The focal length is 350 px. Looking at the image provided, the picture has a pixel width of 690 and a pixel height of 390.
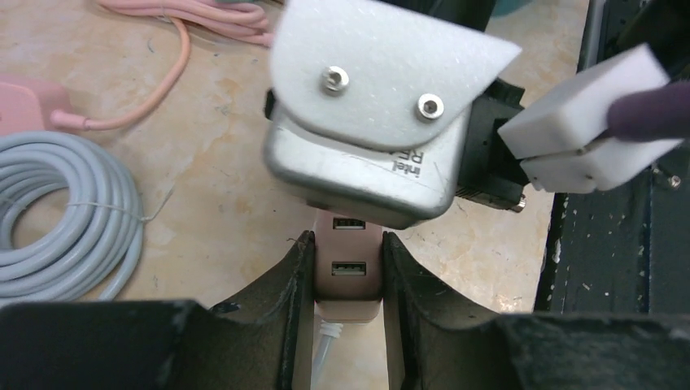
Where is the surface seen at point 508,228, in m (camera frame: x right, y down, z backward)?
(0.115, 0.025, -0.255)

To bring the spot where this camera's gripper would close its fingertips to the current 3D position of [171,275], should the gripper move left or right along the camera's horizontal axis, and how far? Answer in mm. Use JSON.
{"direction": "left", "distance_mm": 114}

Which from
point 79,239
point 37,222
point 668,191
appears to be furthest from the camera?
point 668,191

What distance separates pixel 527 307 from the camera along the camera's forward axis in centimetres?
23.1

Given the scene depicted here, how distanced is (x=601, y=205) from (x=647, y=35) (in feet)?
0.523

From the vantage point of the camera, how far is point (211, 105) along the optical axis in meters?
0.283

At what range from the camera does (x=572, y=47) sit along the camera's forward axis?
13.76 inches

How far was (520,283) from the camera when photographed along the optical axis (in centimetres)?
23.8

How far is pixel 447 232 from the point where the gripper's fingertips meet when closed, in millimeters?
122

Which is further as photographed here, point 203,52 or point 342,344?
point 203,52

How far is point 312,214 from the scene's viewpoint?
0.810 ft

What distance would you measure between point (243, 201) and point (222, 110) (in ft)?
0.274

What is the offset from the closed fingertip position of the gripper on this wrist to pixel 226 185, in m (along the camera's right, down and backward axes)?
(-0.089, -0.026, -0.103)

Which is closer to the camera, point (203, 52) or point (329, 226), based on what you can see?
point (329, 226)

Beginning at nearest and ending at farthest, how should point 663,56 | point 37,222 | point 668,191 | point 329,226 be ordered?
1. point 329,226
2. point 37,222
3. point 668,191
4. point 663,56

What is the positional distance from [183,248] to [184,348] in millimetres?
221

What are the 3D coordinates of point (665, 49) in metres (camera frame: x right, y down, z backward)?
(0.263, -0.121, -0.291)

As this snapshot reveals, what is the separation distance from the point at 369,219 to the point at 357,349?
15.2cm

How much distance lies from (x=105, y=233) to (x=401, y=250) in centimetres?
17.5

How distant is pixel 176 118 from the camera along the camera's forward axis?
0.275m

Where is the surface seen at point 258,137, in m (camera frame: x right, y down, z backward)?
(-0.072, -0.044, -0.272)

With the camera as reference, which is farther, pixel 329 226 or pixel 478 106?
pixel 329 226

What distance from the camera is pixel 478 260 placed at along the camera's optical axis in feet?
0.796

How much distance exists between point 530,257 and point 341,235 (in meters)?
0.175

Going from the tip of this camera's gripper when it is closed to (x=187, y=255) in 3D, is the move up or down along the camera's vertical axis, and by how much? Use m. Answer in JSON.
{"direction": "down", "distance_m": 0.020}

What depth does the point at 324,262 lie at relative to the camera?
0.126m

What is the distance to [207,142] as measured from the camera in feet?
0.876
